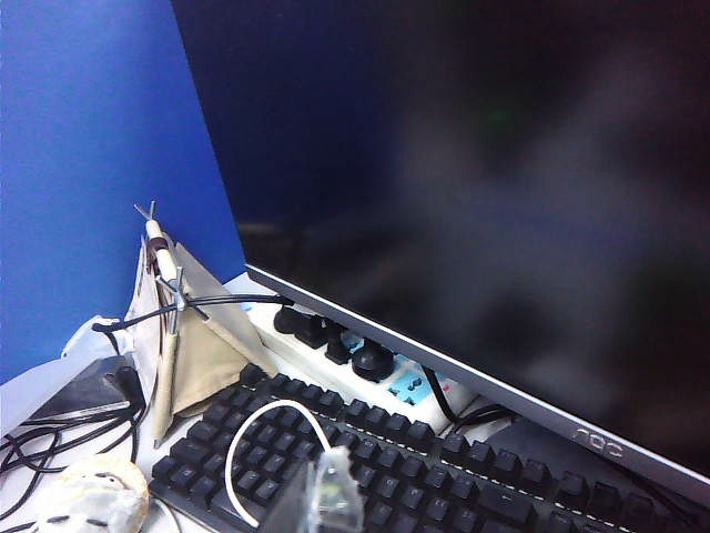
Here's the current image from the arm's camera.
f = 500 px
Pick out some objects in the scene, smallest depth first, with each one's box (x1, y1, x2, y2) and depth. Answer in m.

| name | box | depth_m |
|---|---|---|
| black computer monitor | [173, 0, 710, 504] | 0.217 |
| black cable | [602, 457, 702, 533] | 0.316 |
| black keyboard | [150, 364, 684, 533] | 0.352 |
| white round object | [37, 453, 149, 533] | 0.369 |
| black cable | [452, 404, 516, 432] | 0.411 |
| black cable | [422, 365, 460, 424] | 0.420 |
| white power strip | [243, 304, 474, 434] | 0.439 |
| black power plug | [352, 339, 394, 382] | 0.451 |
| black cable | [0, 416, 130, 473] | 0.469 |
| white plastic bag | [0, 315, 133, 435] | 0.477 |
| black power plug | [325, 320, 352, 364] | 0.486 |
| black power plug | [294, 315, 326, 349] | 0.493 |
| black cable | [98, 408, 144, 463] | 0.495 |
| black cable | [20, 406, 135, 426] | 0.504 |
| black power plug | [273, 305, 308, 334] | 0.524 |

